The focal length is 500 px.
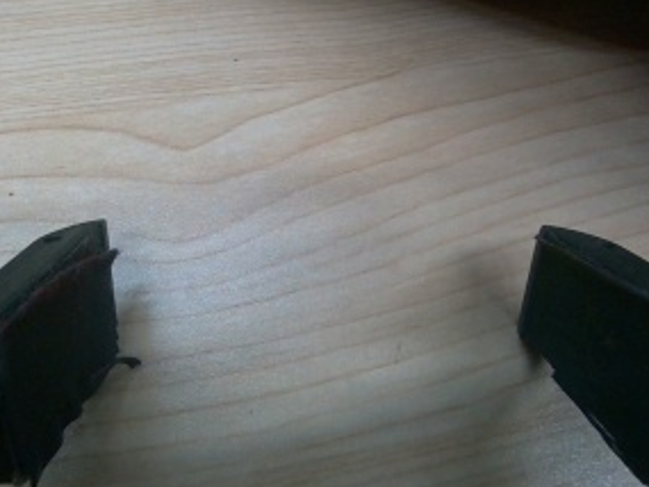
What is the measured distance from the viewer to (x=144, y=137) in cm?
11.7

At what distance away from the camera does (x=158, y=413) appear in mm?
91

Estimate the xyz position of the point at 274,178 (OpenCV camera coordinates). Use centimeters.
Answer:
(-1.2, -1.5, 11.5)

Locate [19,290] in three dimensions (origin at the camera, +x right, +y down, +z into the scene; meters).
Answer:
(-0.040, 0.006, 0.061)

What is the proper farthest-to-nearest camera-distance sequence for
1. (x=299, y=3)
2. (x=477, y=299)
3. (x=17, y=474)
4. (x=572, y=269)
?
1. (x=299, y=3)
2. (x=477, y=299)
3. (x=572, y=269)
4. (x=17, y=474)

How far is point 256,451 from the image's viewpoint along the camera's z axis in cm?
9.0

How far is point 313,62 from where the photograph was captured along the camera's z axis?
0.434 feet

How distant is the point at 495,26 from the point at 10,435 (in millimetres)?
151

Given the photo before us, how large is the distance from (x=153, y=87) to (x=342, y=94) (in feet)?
0.161

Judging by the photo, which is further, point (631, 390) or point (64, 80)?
point (64, 80)

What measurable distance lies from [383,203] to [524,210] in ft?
0.107

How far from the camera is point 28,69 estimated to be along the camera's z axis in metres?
0.122

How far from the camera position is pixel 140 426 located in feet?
0.293

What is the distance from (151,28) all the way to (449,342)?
0.112 meters

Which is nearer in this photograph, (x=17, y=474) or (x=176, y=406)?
(x=17, y=474)

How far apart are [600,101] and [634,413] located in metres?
0.093

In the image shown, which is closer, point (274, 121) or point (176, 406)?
point (176, 406)

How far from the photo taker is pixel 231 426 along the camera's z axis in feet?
0.300

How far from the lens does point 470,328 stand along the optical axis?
0.343ft

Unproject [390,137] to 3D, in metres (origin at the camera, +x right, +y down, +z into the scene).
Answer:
(0.016, -0.026, 0.124)

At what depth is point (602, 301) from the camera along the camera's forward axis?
2.99 inches

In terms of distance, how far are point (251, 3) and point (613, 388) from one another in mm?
127

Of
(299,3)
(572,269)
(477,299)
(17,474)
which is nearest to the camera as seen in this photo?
(17,474)
